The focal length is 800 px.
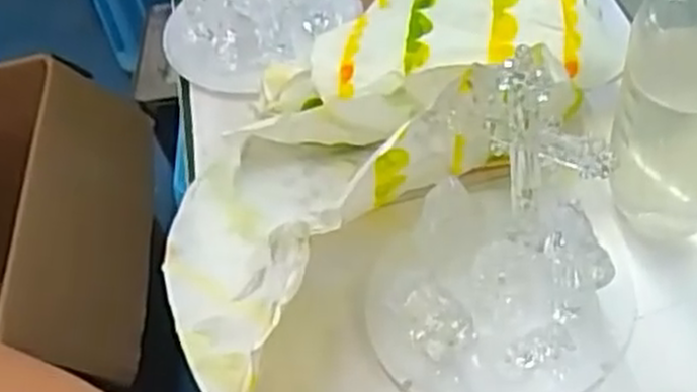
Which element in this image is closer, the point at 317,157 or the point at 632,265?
the point at 632,265

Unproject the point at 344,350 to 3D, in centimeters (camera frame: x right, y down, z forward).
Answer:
(-0.1, 7.4, 39.0)

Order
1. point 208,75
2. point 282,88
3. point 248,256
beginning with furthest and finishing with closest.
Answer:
point 208,75
point 282,88
point 248,256

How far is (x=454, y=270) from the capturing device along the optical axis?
385mm

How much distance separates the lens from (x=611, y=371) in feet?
1.162

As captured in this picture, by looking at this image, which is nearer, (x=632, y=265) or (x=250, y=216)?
(x=632, y=265)

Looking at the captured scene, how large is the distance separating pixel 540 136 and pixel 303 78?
0.182 meters

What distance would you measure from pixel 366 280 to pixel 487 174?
10.1 cm

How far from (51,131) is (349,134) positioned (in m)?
0.882

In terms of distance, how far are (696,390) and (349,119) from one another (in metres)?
0.230

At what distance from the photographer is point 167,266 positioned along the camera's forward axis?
44.3 centimetres

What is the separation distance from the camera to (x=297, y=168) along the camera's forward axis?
47.3 cm

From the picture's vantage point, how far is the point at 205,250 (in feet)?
1.471

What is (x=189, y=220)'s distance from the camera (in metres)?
0.468

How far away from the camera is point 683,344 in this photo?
358 mm

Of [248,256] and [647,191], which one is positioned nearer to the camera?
[647,191]

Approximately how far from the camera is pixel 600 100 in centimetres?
46.3

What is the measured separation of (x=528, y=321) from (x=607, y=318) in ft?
0.128

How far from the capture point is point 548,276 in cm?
37.9

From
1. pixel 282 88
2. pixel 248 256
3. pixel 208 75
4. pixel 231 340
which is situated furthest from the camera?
pixel 208 75

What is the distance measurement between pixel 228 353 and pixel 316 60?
0.620ft

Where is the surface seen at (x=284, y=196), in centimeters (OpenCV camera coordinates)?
(-3.4, 0.1, 46.3)

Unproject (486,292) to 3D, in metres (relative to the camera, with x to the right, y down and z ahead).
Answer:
(0.065, 0.046, 0.376)
